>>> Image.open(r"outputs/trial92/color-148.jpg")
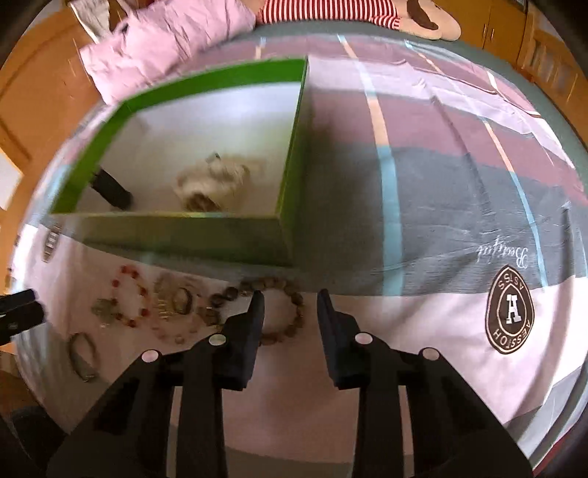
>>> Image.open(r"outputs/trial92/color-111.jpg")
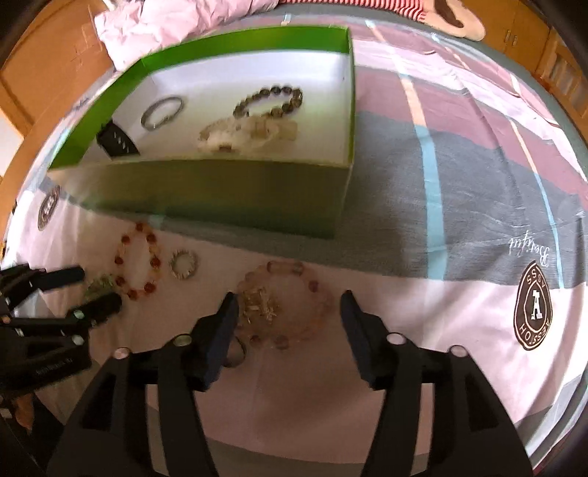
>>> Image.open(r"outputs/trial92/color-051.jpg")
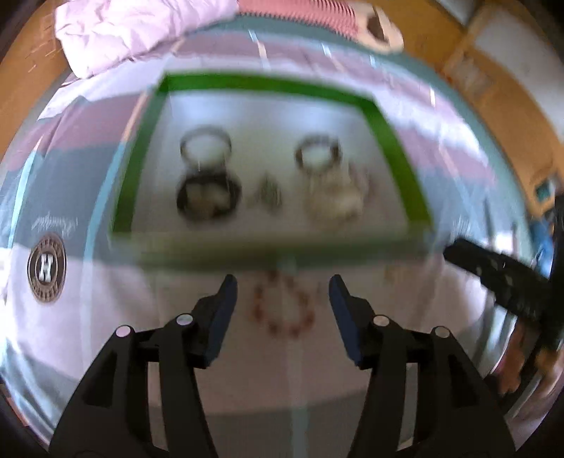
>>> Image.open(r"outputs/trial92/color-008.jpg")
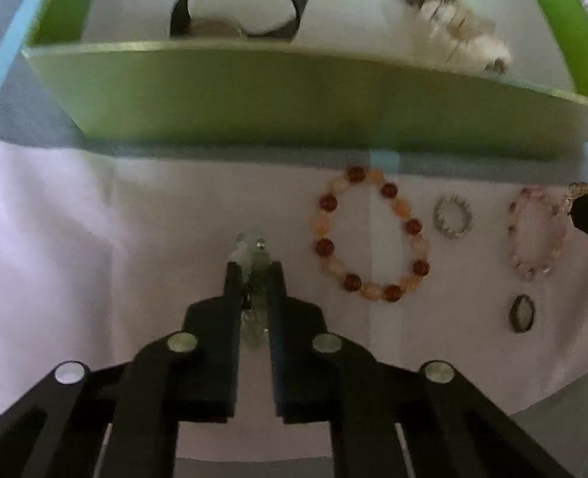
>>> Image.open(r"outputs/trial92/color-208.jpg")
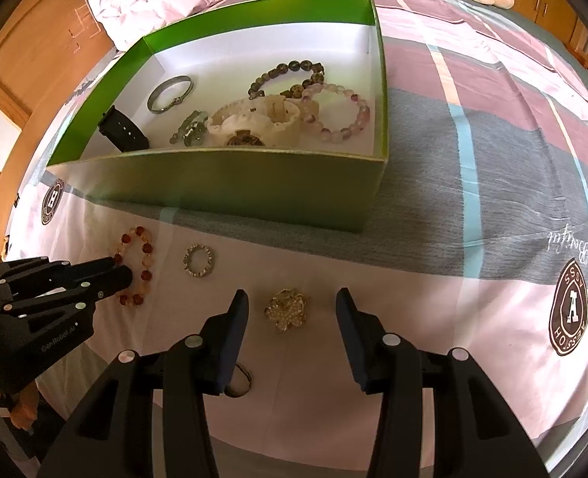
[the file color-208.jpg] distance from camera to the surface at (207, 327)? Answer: The depth is 8.7 cm.
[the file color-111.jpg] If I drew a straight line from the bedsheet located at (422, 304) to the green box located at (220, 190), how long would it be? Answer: Around 14.0 cm, point to point.
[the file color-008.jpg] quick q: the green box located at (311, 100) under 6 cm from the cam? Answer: No
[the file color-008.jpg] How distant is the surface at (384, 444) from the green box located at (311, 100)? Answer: Close to 10.6 cm.
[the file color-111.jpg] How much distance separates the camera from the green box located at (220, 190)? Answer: Depth: 11.1 cm.
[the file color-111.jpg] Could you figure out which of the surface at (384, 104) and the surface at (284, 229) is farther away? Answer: I think the surface at (384, 104).
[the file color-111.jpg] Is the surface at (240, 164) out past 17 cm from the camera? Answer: No
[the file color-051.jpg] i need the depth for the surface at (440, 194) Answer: Looks like 31.9 cm.
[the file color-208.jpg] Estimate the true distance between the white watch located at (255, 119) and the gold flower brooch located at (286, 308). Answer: They're about 11.2 cm apart.
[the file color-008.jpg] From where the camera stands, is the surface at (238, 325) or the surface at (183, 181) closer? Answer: the surface at (238, 325)
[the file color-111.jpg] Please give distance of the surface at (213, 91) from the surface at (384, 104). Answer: Roughly 20.3 cm.
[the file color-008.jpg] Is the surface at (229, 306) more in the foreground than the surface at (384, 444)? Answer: No
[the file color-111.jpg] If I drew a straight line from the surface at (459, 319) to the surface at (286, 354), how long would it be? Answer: Close to 11.9 cm.
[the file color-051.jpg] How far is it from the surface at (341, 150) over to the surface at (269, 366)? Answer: It's about 27.7 cm.
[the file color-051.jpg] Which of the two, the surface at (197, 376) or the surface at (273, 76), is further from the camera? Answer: The surface at (273, 76) is the more distant one.
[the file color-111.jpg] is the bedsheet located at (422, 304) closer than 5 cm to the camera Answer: No
